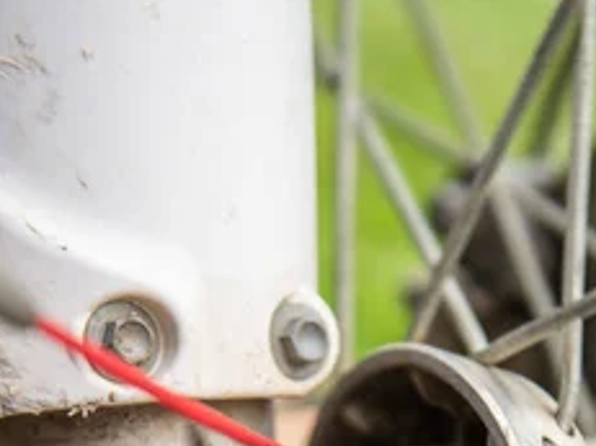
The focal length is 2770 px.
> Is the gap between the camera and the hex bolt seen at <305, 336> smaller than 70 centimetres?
yes
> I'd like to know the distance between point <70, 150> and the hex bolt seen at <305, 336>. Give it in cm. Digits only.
5.1
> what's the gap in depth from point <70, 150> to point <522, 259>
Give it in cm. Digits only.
12.0
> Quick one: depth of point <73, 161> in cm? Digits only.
43.5
